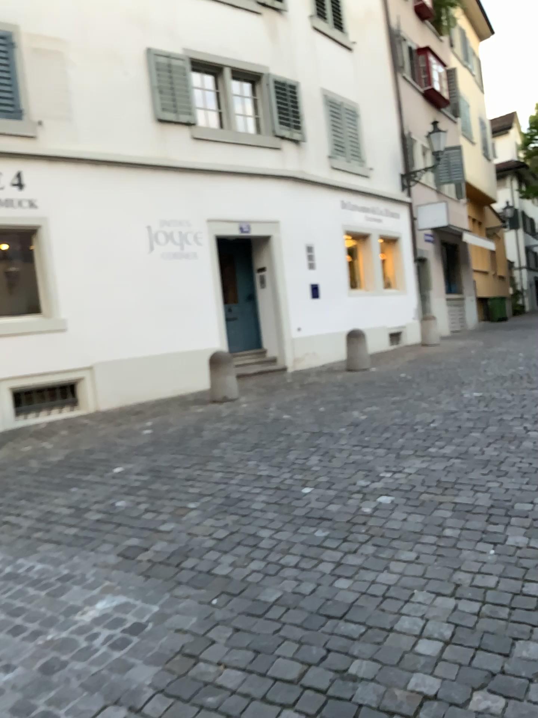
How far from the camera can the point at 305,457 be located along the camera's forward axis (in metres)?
4.77

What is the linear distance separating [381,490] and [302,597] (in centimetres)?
134

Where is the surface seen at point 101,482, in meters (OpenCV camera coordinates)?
(-1.28, 1.01, 4.66)

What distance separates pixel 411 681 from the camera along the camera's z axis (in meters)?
2.03

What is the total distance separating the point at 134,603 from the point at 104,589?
25 centimetres

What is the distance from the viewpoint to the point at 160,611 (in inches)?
105

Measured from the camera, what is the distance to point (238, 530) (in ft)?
11.3

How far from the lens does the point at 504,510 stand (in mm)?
3338

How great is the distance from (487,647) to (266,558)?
120cm

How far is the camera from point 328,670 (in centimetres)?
213

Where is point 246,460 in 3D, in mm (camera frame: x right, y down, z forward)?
(-170, 872, 4859)

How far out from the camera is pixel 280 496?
394 cm

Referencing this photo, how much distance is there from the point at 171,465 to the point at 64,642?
95.0 inches

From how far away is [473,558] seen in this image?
9.29 ft

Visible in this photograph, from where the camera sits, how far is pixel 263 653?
227cm

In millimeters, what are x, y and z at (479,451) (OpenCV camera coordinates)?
(1545, 733, 4426)
